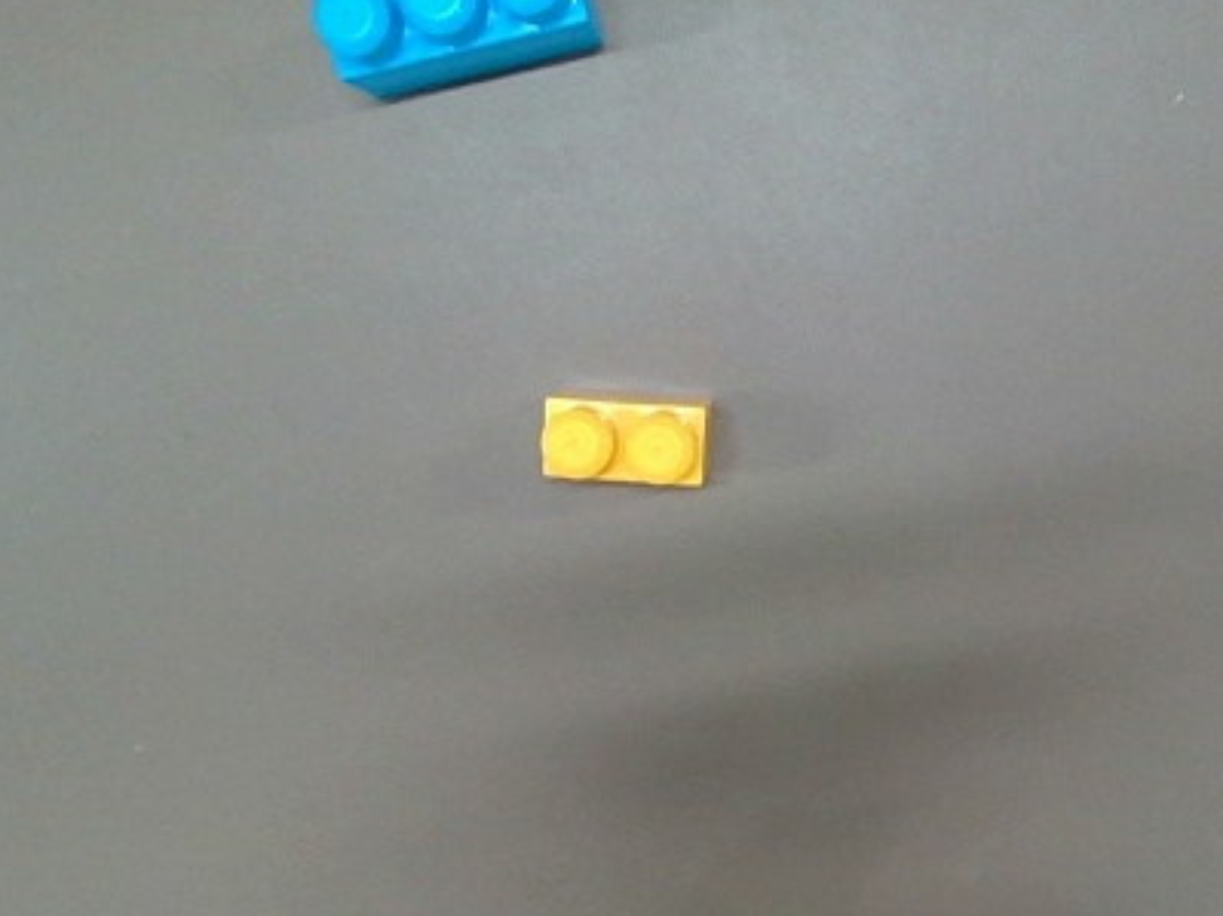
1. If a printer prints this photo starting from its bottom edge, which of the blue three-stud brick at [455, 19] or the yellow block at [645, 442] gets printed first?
the yellow block
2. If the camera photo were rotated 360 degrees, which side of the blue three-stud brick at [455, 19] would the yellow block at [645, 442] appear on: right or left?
right
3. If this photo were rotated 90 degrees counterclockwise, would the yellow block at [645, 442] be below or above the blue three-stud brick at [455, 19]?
above
